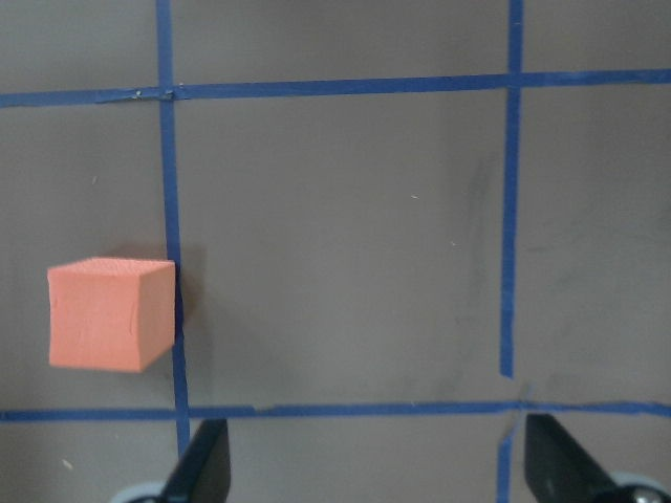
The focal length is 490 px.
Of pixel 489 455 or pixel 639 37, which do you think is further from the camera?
pixel 489 455

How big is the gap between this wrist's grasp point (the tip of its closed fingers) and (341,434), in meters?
0.219

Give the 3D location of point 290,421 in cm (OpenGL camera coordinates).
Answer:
(-3.4, -12.6, -36.5)

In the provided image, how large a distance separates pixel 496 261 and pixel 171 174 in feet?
0.784

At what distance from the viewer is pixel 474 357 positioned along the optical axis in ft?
1.167

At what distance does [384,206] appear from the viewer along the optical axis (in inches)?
13.54

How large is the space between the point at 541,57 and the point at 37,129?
0.354 m

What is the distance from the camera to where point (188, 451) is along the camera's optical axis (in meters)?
0.126

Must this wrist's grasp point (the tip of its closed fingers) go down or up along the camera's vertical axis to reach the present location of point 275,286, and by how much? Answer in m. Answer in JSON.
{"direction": "up", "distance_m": 0.033}

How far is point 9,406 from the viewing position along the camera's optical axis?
0.369 meters

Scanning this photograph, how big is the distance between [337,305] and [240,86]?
0.551 ft

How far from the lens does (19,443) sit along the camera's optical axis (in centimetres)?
37.2

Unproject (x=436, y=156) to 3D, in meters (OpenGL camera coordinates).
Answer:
(0.069, 0.067, -0.339)

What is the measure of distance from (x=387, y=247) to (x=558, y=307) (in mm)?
131

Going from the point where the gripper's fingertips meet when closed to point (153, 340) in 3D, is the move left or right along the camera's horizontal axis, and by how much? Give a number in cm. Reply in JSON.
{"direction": "left", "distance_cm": 13.3}

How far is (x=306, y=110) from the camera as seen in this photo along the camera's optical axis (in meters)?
0.337

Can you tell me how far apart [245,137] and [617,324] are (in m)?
0.297

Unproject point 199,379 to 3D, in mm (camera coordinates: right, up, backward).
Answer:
(-102, -95, -363)

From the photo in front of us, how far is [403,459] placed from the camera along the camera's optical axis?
367mm

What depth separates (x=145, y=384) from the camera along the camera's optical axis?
1.195 feet

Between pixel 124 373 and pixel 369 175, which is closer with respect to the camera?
pixel 369 175

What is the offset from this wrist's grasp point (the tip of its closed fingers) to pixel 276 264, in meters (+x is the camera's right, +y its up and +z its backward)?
(-0.056, 0.049, -0.190)

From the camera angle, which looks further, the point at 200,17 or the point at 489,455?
the point at 489,455

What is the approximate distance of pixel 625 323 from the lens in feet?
1.150

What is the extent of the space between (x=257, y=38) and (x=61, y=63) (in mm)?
138
